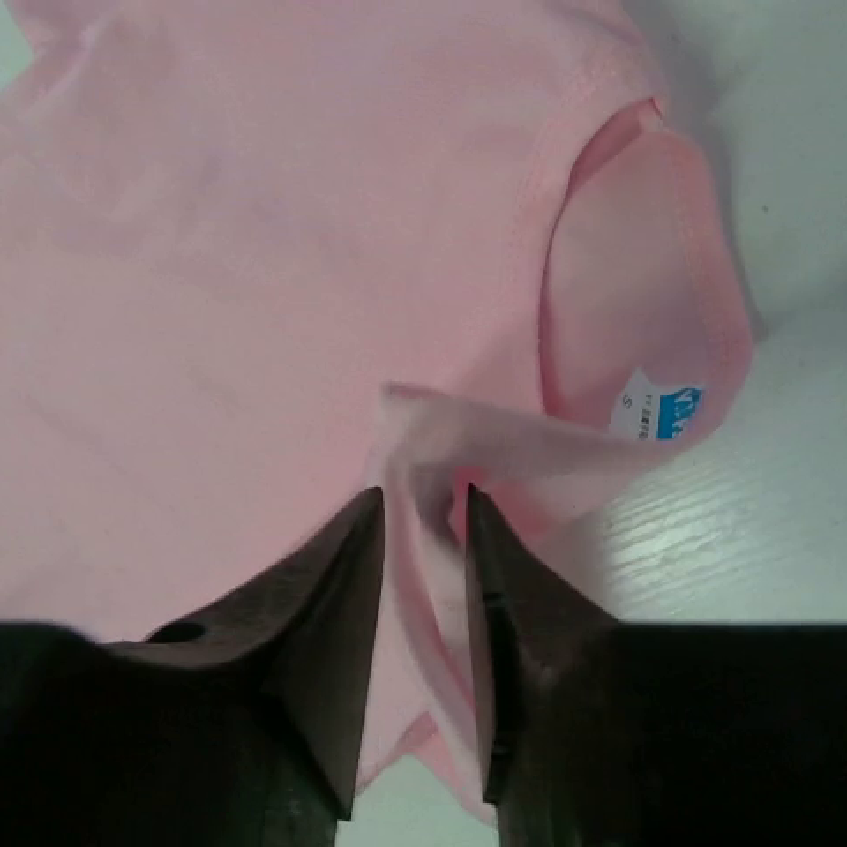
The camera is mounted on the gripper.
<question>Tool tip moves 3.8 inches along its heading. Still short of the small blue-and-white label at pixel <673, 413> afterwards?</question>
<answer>no</answer>
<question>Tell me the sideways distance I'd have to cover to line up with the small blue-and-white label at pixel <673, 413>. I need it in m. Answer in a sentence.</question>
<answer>Laterally, the small blue-and-white label at pixel <673, 413> lies away from the gripper tips by 0.072 meters right.</answer>
